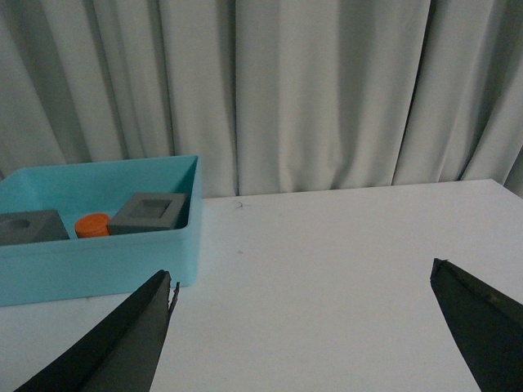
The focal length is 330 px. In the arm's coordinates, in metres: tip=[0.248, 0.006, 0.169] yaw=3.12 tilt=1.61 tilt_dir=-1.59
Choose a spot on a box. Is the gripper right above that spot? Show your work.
Box: at (44, 265)
Going straight down, the gripper lands: below the picture
Offset right in the picture ≈ -0.281 m
Offset up in the picture ≈ 0.233 m
Picture right, in the arm's axes = (cos(yaw), sin(yaw)) = (cos(3.12), sin(3.12)) = (-1.000, 0.022)
Picture up, in the arm's axes = (-sin(yaw), cos(yaw)) = (-0.022, -1.000)
Move = offset right * picture right + offset up * picture up = -0.281 * (-1.000, 0.022) + 0.233 * (-0.022, -1.000) = (0.276, -0.239) m
New position = tip + move = (0.248, 0.006) + (0.276, -0.239) = (0.524, -0.233) m
Distance to move = sqrt(0.276^2 + (-0.239)^2) = 0.365 m
Lined up (within 0.02 m)? 0.365 >= 0.02, so no
